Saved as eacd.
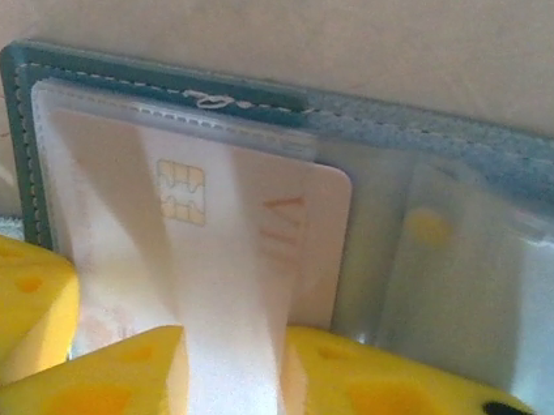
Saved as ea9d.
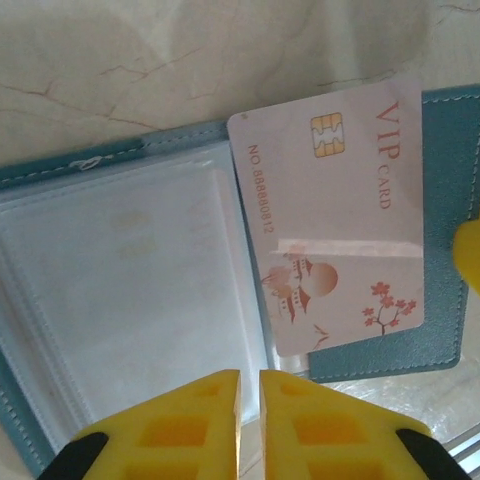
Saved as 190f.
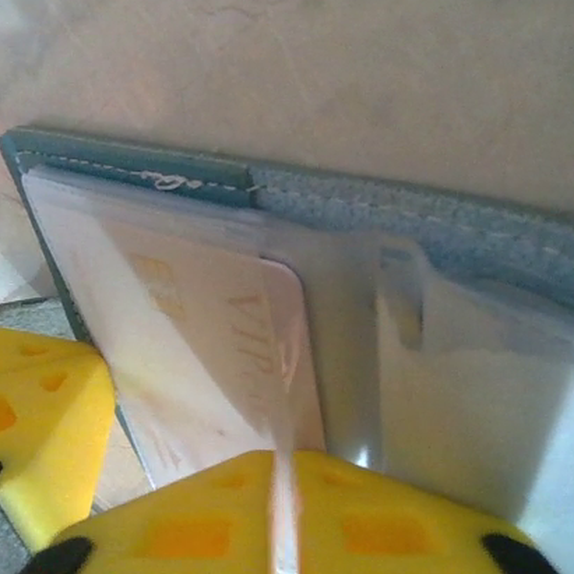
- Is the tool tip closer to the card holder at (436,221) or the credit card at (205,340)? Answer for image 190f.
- The credit card.
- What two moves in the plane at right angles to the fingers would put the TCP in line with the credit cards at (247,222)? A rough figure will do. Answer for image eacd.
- Right: 2 mm / up: 27 mm.
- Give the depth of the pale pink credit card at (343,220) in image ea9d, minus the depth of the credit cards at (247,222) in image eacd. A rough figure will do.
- 36 mm.
